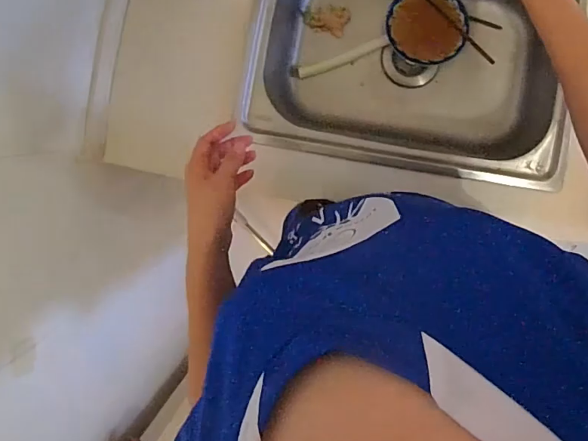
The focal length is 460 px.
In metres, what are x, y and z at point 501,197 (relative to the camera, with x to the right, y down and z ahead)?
(0.319, -0.030, 0.664)

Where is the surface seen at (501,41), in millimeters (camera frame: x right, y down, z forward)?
(382, -327, 749)

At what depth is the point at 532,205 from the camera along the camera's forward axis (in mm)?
658

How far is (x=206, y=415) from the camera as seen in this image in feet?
0.895

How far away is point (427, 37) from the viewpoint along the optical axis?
2.476 ft

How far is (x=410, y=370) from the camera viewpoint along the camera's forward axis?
20.7cm

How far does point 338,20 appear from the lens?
811 mm

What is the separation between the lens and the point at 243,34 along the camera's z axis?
2.297ft

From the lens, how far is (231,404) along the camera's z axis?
256 mm

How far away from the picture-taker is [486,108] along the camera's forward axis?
29.98 inches

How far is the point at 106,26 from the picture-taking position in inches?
27.93

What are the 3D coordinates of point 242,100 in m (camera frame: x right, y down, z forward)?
(-0.085, -0.186, 0.716)
